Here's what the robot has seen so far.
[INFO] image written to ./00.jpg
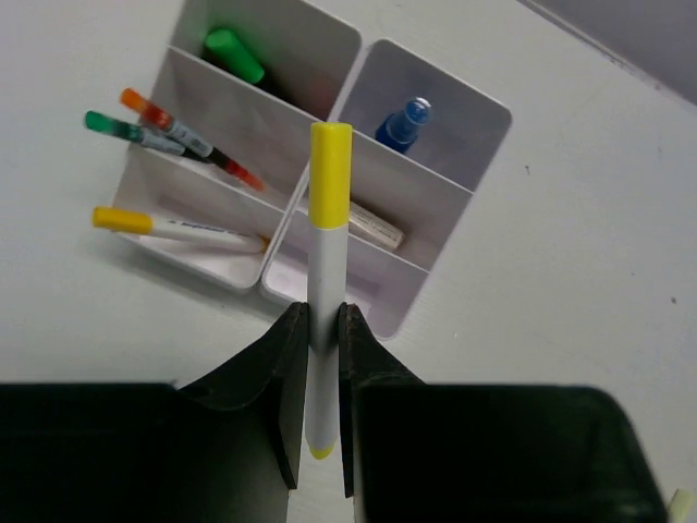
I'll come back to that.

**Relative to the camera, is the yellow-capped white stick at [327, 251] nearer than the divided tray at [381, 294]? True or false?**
true

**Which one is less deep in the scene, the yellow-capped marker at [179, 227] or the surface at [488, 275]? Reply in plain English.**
Going with the yellow-capped marker at [179, 227].

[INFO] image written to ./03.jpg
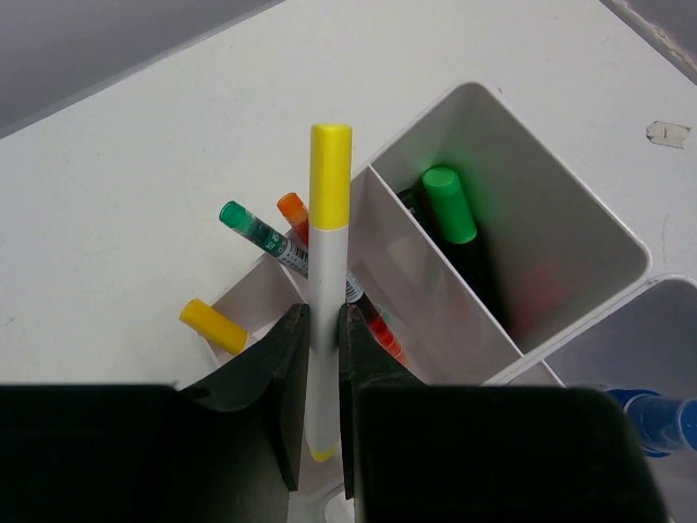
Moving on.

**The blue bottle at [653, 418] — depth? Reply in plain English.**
Looks like 5 in.

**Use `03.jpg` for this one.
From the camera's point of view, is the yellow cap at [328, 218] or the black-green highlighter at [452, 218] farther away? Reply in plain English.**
I'd go with the black-green highlighter.

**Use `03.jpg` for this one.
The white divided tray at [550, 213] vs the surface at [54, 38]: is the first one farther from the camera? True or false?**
false

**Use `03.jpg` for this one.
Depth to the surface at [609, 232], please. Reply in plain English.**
Approximately 6 in.

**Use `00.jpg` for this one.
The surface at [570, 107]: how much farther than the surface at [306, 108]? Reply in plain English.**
Depth difference is 5 in.

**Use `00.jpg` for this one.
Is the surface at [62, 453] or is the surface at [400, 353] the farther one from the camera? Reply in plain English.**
I'd go with the surface at [400, 353].

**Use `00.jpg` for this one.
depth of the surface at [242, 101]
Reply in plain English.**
It's 10 in away.

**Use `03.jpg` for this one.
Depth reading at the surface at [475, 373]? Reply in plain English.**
It's 8 in away.

